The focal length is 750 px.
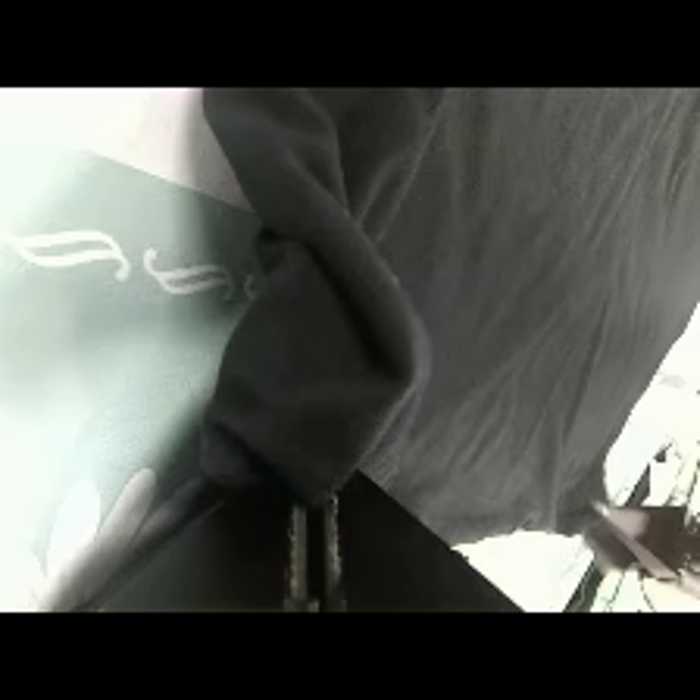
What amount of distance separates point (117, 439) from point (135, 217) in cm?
5.9

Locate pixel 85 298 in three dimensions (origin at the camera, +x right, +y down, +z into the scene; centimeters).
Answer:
(-5.2, -1.4, 16.3)

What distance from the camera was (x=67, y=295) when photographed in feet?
0.522

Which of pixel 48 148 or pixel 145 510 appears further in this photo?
pixel 145 510

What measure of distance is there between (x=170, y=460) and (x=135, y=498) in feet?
0.045

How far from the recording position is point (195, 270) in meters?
0.183

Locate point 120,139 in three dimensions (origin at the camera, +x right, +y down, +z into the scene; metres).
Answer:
(-0.041, -0.045, 0.150)

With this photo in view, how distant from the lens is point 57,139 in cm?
14.1

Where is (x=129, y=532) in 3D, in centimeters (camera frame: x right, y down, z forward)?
(-5.5, 4.8, 21.1)

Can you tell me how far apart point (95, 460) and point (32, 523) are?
20mm

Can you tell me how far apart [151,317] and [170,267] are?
13 mm

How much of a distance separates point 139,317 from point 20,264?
0.113 feet

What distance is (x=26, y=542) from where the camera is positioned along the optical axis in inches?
7.18

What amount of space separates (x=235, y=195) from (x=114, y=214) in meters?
0.034

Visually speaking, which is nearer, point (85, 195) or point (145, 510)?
point (85, 195)

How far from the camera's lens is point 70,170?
146 millimetres

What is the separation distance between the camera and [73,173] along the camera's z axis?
14.7cm

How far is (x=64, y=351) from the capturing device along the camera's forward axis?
165 millimetres

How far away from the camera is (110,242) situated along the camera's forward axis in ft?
0.529

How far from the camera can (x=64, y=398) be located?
171mm
